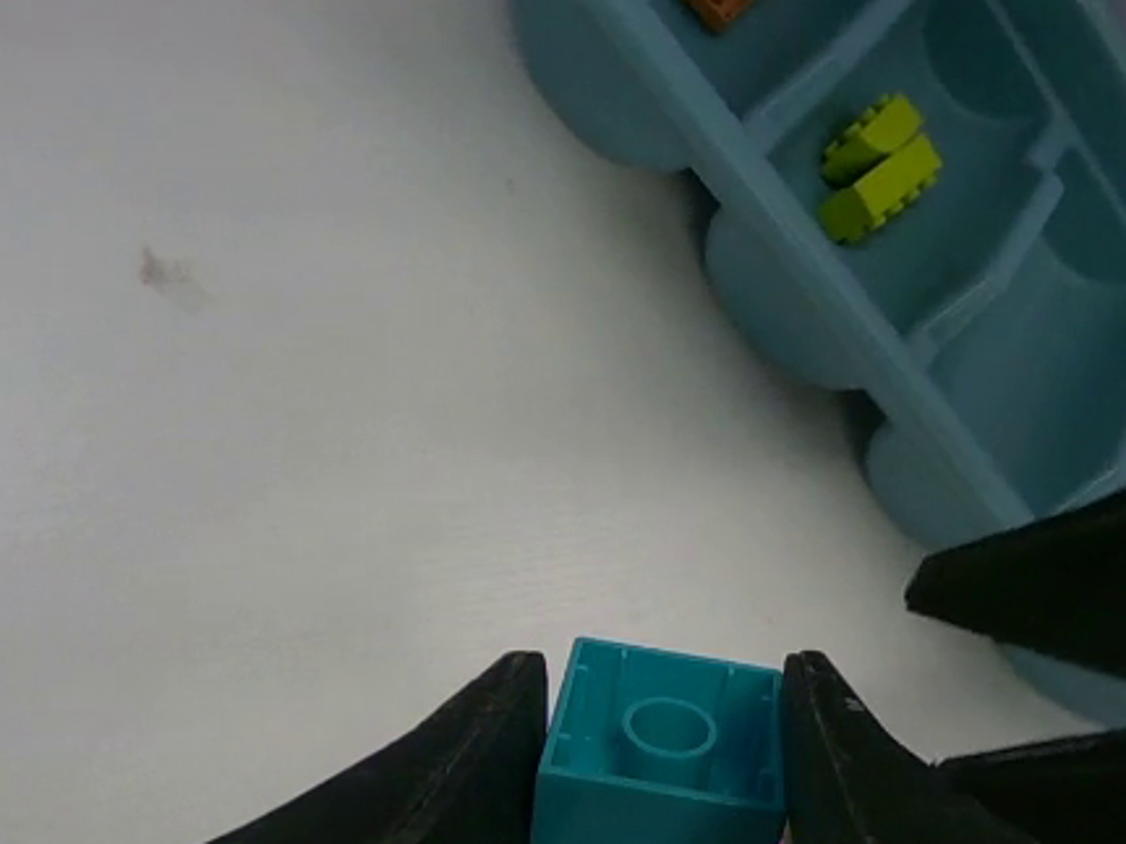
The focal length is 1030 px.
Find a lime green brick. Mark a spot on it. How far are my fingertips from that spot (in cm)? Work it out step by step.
Where the fingertips would meet: pixel (652, 676), depth ≈ 14.9 cm
Lime green brick: pixel (889, 124), depth ≈ 49.5 cm
Ahead = object depth - fingertip depth = 49.5 - 14.9 = 34.6 cm
Right of the fingertips ≈ 10.3 cm
Down from the fingertips ≈ -23.0 cm
Total distance = √(ahead² + right² + down²) = √(34.6² + 10.3² + (-23.0)²) = 42.8 cm
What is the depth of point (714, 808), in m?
0.124
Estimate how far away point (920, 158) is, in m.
0.506
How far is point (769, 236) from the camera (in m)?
0.375
